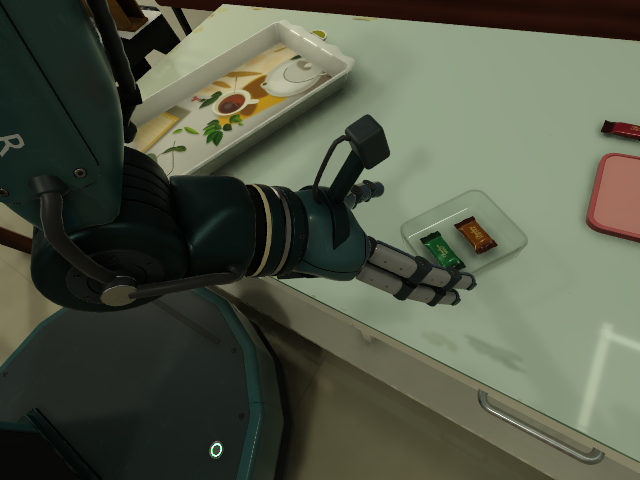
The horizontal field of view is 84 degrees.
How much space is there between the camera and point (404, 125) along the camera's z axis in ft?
1.611

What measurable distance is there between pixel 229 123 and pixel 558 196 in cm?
46.3

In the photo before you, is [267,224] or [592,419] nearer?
[267,224]

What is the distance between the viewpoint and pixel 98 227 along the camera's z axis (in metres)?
0.145

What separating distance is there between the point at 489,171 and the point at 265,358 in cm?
43.8

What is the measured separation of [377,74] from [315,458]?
0.687 metres

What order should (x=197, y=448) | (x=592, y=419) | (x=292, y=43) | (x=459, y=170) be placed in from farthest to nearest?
1. (x=292, y=43)
2. (x=197, y=448)
3. (x=459, y=170)
4. (x=592, y=419)

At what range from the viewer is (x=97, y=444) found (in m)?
0.531

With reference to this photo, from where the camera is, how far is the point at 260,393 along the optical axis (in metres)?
0.525

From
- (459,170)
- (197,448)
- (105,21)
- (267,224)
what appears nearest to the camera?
(105,21)

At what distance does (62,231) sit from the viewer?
126 mm

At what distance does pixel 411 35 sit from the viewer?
59.6 centimetres

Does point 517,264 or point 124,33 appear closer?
point 517,264

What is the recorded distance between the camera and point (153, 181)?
181mm

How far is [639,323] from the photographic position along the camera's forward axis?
1.010 ft

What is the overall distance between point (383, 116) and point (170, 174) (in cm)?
32.5

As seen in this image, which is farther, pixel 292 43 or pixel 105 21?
pixel 292 43

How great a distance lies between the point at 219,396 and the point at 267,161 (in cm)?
35.2

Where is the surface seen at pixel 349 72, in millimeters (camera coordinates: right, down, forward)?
(48, -271, 580)

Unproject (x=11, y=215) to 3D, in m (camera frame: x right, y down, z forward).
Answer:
(-1.083, -0.086, 1.257)

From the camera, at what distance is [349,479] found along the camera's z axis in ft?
2.118

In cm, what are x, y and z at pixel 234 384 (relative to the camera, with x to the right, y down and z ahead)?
(-12.8, 21.6, 53.4)

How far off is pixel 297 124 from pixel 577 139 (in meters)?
0.361
